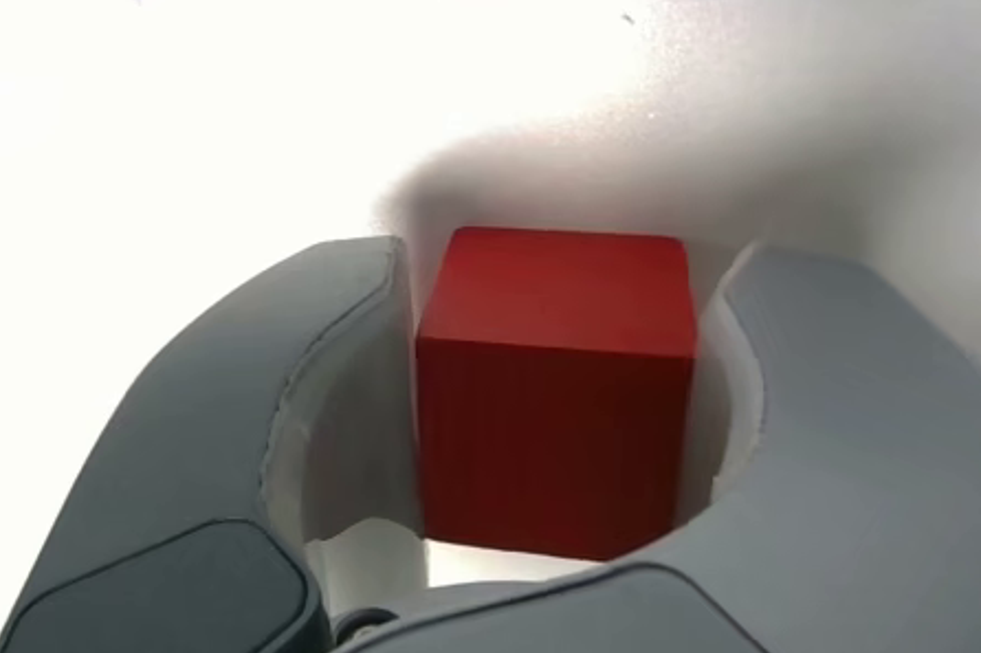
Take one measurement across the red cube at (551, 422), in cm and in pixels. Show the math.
True size ≈ 5.2 cm
Edge pixels: (545, 553), (562, 232)
Apparent size = √((562 - 545)² + (553 - 232)²) = 321 px
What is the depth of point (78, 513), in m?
0.08
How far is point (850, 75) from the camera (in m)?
0.12
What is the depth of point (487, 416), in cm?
11.9
